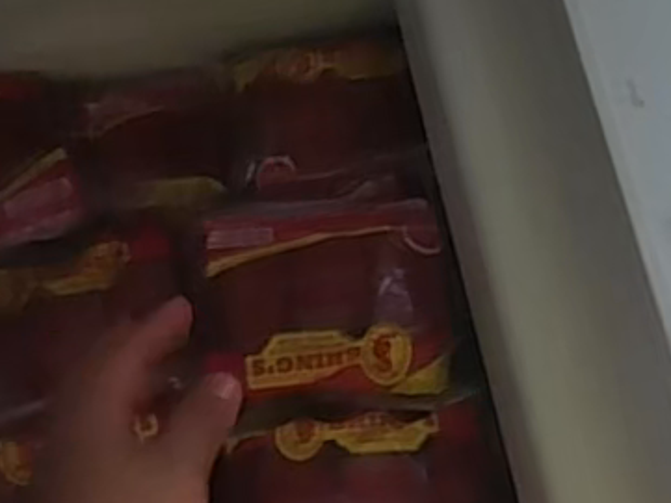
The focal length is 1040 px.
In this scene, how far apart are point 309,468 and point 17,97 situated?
0.841 ft

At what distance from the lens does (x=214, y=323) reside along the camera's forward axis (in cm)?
49.9

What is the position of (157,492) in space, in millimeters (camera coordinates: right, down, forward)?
(-59, 80, 338)

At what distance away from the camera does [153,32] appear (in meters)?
0.657

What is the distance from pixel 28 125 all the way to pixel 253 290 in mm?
158

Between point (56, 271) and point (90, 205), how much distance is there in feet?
0.139

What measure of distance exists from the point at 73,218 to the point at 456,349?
205 millimetres

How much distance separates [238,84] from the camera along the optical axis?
56.2cm

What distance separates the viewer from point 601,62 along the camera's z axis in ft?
1.333

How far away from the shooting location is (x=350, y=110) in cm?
54.9

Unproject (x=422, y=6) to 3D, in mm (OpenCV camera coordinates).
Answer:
(41, -115, 499)

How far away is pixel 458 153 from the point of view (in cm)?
47.1

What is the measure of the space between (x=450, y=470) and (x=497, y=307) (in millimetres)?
80

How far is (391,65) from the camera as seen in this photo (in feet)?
1.803

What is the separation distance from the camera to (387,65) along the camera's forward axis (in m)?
0.551

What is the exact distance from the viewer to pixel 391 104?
544mm

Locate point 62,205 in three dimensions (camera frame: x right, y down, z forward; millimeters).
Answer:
(-139, -23, 529)
